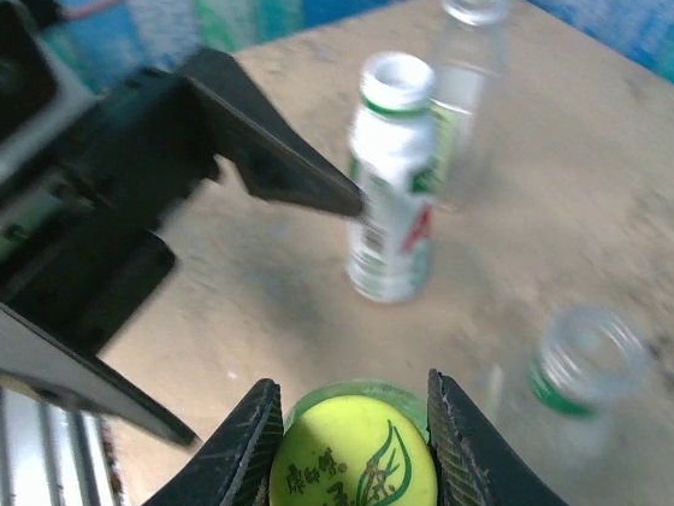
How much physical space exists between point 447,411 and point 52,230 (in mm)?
154

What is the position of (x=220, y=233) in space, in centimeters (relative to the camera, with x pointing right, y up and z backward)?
(-11.1, 1.9, -45.3)

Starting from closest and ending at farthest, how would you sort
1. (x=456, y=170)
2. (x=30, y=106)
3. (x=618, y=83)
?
(x=30, y=106) < (x=456, y=170) < (x=618, y=83)

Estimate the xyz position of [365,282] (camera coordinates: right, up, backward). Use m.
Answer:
(0.023, -0.023, -0.377)

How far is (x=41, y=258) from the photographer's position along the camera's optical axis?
16.6cm

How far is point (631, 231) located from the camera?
431 mm

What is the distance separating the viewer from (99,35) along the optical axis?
61.0cm

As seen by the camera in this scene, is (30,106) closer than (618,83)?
Yes

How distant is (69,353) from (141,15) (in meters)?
0.621

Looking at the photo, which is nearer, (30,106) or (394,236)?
(30,106)

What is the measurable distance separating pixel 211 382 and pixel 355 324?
0.120 m

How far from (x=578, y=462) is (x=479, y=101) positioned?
270 mm

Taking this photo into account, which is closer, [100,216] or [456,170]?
[100,216]

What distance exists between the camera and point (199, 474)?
0.063 metres

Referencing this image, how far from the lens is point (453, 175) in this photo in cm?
42.1

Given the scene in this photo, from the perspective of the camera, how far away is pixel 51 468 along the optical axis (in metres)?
0.333

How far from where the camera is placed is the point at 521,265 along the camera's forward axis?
1.357ft

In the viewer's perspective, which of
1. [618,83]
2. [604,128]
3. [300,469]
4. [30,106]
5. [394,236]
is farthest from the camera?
[618,83]

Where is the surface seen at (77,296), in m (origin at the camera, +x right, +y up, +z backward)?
(-0.098, -0.017, -0.180)

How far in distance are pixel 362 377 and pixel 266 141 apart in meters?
0.238

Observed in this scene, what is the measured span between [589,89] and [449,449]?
61.9cm

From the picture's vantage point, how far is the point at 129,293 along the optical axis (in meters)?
0.191

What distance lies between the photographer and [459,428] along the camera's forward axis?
0.071 meters
